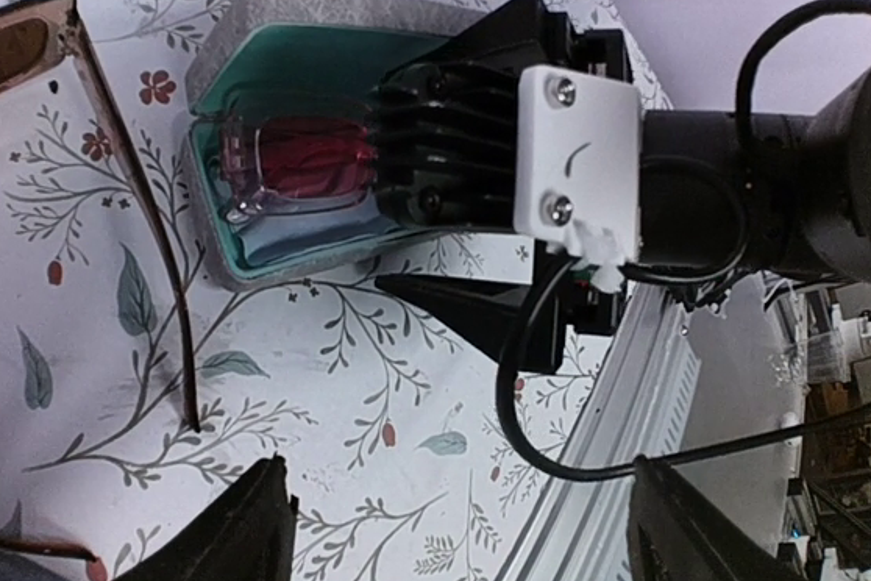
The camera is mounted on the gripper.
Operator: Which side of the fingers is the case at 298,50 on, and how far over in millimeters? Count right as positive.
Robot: -51
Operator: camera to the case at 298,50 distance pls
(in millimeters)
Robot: 156
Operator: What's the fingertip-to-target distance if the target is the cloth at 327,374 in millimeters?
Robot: 124
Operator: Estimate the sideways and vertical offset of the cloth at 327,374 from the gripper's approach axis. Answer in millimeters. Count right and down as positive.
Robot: [-54, 58]
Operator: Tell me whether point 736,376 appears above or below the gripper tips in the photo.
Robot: above
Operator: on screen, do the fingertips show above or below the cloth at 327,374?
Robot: below
